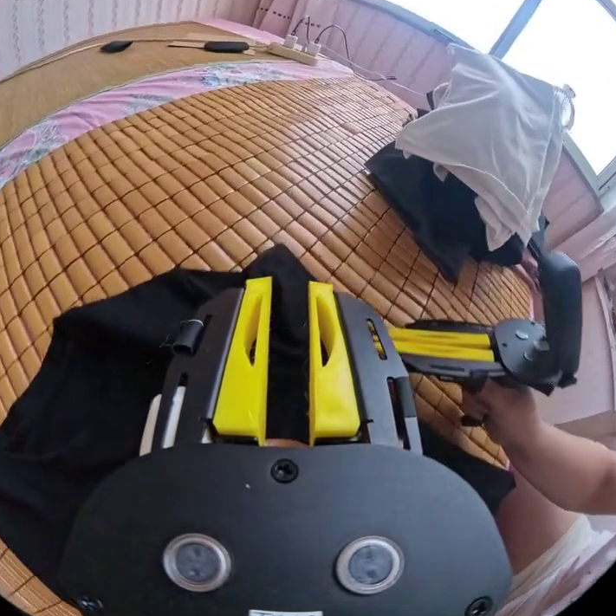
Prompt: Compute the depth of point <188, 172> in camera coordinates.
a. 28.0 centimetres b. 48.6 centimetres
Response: a.

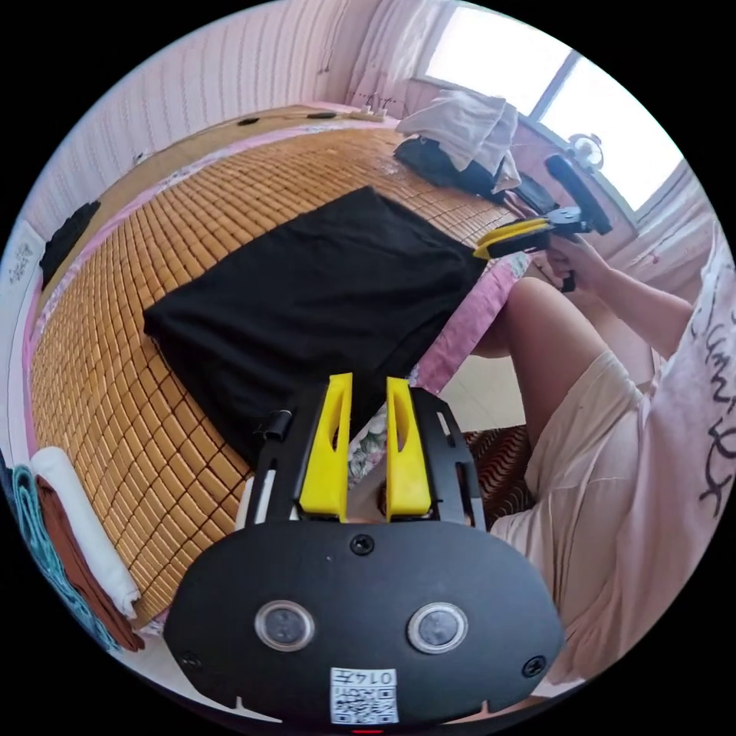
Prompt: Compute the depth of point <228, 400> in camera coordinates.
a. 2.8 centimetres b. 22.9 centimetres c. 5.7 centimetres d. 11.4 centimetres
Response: b.

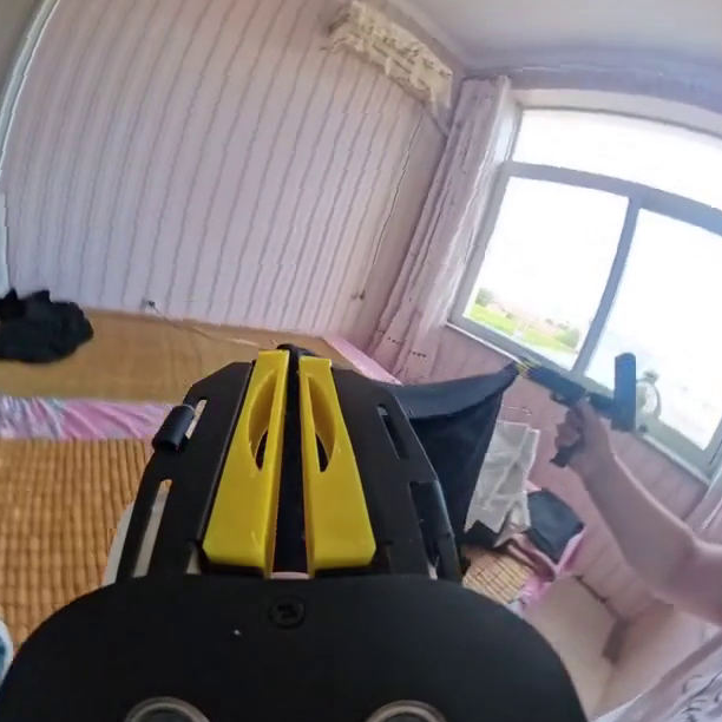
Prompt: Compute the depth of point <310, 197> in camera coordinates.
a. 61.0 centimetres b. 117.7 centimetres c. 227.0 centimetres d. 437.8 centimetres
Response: c.

